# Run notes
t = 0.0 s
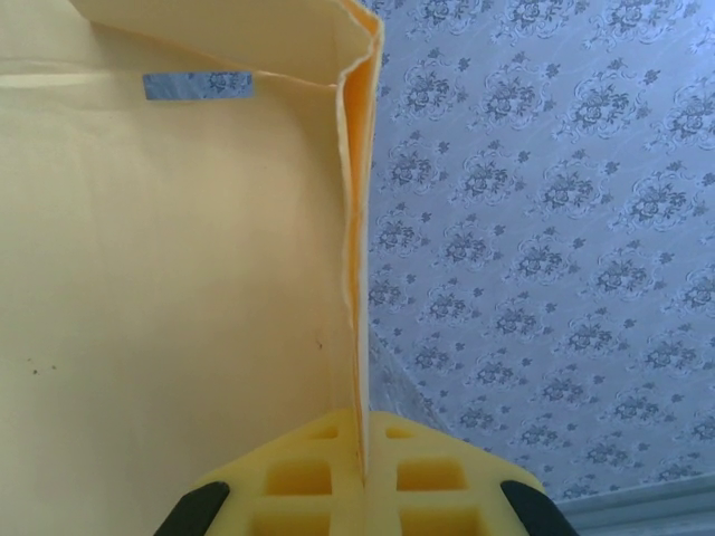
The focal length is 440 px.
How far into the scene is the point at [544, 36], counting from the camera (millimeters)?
422
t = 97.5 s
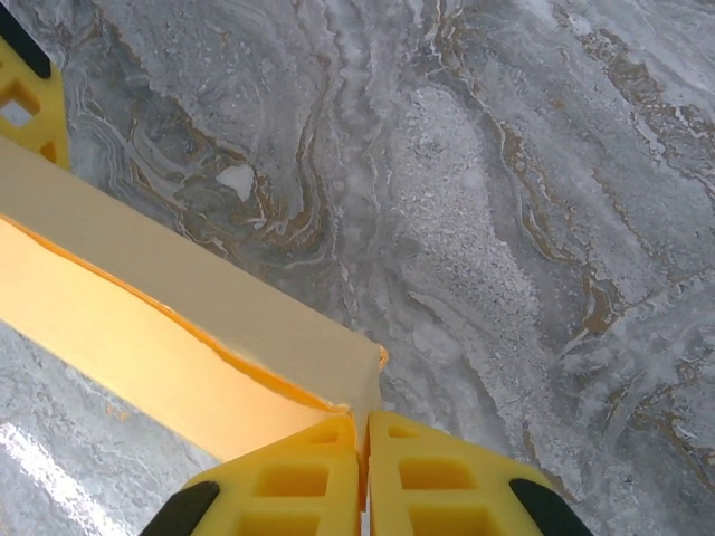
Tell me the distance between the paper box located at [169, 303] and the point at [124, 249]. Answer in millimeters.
21
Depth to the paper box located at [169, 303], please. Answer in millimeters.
98
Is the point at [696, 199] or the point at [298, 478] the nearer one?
point at [298, 478]
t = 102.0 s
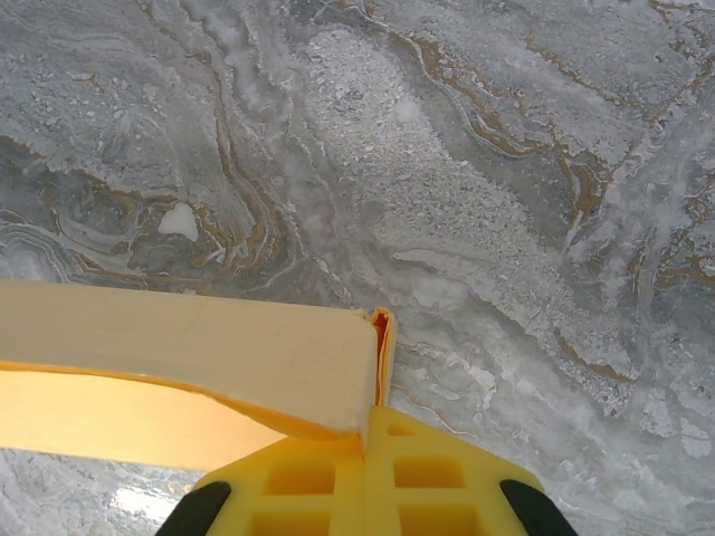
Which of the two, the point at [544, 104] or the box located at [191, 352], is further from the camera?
point at [544, 104]
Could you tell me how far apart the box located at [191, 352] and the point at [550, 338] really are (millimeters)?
163
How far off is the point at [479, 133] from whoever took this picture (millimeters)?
214
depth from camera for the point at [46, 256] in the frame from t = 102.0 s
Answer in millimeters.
225
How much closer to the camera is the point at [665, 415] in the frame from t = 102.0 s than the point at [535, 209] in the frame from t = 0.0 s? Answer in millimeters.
302
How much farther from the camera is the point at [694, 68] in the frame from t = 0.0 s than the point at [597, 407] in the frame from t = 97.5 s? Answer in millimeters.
190
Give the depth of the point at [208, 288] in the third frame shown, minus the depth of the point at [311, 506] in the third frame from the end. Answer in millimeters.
154
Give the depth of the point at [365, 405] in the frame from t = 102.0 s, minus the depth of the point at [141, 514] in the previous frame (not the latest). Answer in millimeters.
-105
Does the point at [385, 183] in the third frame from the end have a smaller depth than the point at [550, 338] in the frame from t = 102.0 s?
no
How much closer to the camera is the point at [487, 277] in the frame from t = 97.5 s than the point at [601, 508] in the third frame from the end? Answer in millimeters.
382
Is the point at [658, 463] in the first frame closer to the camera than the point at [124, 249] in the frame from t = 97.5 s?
no
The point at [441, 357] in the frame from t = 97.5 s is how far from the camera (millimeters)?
210
